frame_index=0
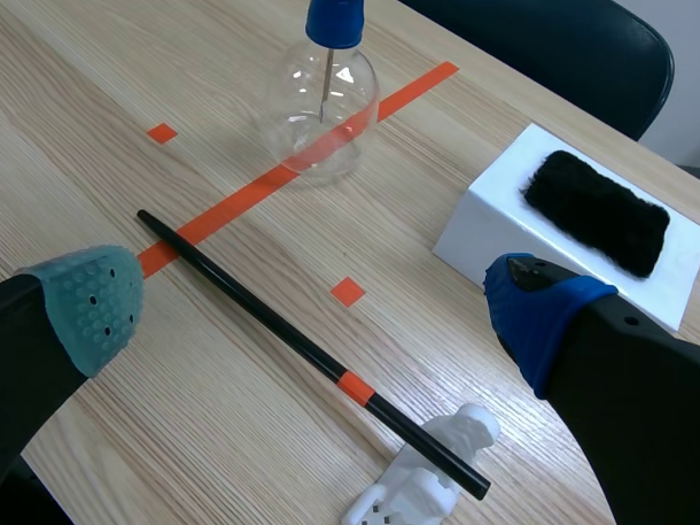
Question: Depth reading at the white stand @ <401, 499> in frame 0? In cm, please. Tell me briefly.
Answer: I'd say 23.1cm.

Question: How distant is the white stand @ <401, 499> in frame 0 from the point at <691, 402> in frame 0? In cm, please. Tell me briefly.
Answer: Roughly 20.0cm.

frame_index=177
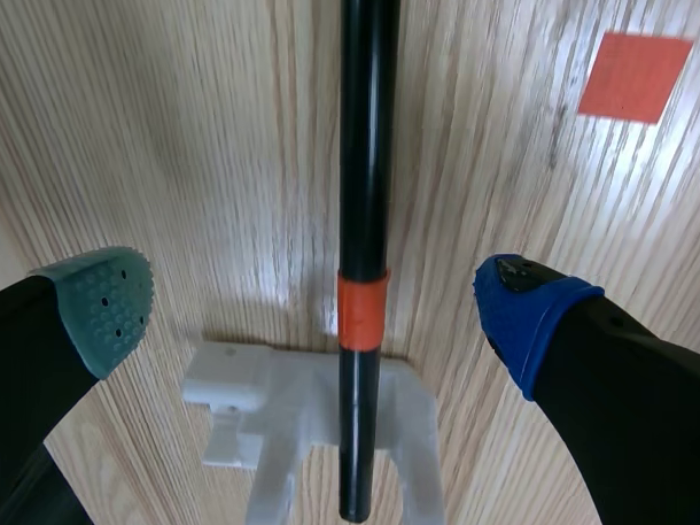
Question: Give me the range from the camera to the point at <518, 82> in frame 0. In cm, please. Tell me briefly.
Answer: Estimated at 52.4cm.

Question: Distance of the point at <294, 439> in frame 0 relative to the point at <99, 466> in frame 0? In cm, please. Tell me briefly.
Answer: Around 10.5cm, point to point.

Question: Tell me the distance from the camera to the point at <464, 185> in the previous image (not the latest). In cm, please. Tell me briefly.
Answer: Its depth is about 41.2cm.

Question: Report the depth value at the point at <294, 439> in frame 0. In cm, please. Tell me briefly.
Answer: I'd estimate 26.6cm.

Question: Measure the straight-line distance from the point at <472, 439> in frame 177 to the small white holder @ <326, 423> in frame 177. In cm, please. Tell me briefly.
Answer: It's about 7.1cm.

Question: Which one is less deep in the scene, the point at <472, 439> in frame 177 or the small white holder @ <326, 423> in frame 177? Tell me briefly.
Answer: The small white holder @ <326, 423> in frame 177, it seems.

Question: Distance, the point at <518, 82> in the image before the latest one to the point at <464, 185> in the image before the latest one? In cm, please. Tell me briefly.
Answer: Close to 20.5cm.

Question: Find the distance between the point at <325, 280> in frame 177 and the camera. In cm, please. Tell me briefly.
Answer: It's about 14.4cm away.

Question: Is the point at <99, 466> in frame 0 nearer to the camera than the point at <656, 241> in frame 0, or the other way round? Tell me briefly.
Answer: The point at <99, 466> in frame 0 is the nearer one.

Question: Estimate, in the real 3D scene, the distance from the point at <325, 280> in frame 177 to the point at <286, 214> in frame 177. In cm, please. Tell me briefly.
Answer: Around 2.6cm.

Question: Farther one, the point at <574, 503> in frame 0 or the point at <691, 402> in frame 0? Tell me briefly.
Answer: The point at <574, 503> in frame 0 is more distant.

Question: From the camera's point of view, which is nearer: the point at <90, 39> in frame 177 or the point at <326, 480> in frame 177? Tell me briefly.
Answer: The point at <90, 39> in frame 177 is closest.

